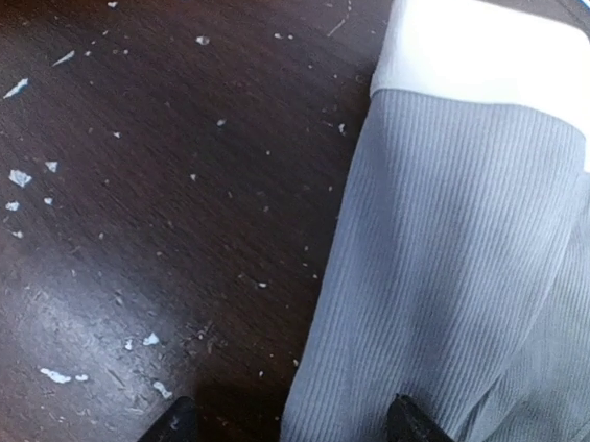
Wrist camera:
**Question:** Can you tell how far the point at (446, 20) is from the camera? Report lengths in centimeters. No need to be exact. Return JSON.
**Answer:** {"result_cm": 9}

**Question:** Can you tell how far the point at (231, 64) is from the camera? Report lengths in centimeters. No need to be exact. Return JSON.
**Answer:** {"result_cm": 11}

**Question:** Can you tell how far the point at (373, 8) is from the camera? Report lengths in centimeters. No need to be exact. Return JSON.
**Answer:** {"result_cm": 13}

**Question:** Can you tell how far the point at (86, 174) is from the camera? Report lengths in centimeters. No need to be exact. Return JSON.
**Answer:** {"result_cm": 10}

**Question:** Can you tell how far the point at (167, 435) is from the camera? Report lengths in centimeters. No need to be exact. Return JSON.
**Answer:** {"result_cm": 7}

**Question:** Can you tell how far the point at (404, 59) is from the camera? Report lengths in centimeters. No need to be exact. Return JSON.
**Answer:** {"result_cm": 9}

